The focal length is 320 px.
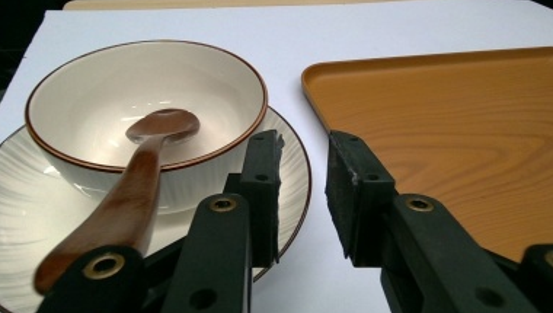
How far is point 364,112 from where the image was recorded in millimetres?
279

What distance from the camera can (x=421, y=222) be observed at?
67 mm

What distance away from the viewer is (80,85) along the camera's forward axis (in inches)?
7.07

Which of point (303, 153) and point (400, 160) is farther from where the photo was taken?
point (400, 160)

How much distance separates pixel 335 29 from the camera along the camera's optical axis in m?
0.408

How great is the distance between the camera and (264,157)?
0.093 meters

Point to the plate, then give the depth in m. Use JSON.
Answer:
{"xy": [2, 194], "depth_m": 0.171}

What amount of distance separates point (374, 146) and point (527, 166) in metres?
0.124

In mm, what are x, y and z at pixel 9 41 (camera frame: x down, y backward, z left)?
(-443, -1230, 1028)

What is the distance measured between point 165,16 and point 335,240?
34.8 cm

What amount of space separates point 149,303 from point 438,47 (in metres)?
0.444

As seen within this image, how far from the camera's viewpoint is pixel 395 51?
1.238 ft

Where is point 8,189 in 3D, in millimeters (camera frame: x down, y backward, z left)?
(18, -174, 147)

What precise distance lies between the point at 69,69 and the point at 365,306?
204 millimetres

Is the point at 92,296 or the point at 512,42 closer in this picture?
the point at 92,296

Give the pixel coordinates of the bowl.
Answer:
[176, 175]

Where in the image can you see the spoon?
(130, 194)

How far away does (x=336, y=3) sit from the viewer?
523 millimetres

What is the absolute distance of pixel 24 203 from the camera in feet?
0.577

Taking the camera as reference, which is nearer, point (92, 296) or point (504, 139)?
point (92, 296)
